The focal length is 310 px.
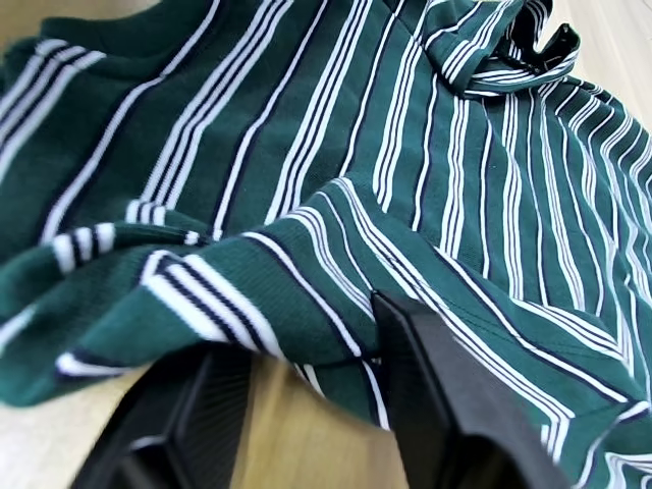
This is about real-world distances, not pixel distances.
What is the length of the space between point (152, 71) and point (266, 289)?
89mm

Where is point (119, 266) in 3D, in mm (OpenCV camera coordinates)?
(-50, 1, 76)

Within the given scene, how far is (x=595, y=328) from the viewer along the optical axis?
0.449 ft

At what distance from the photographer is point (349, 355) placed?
88 millimetres

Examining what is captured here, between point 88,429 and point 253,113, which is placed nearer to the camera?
point 88,429

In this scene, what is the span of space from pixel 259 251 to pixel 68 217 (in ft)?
0.180

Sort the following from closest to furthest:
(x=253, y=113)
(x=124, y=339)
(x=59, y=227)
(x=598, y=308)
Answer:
(x=124, y=339) < (x=59, y=227) < (x=253, y=113) < (x=598, y=308)

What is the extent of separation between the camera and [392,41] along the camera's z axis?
176 mm

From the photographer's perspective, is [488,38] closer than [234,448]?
No

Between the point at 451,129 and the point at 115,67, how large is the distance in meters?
0.159

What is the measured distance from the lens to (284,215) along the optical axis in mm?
102

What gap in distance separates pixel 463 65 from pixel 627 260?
0.164 meters

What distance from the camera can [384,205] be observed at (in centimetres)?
13.2

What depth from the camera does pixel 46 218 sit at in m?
0.083

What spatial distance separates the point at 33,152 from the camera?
8.6 cm

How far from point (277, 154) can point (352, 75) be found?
2.67 inches

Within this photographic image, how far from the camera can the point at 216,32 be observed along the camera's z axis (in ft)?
0.386

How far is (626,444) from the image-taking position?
0.119 meters

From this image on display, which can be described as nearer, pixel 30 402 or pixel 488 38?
pixel 30 402

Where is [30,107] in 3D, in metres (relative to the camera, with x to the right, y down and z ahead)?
(-0.085, -0.044, 0.087)

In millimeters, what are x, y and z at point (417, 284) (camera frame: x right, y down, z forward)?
(35, 9, 118)

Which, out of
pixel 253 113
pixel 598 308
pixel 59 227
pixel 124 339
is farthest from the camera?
pixel 598 308

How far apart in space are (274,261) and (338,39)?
0.136 metres
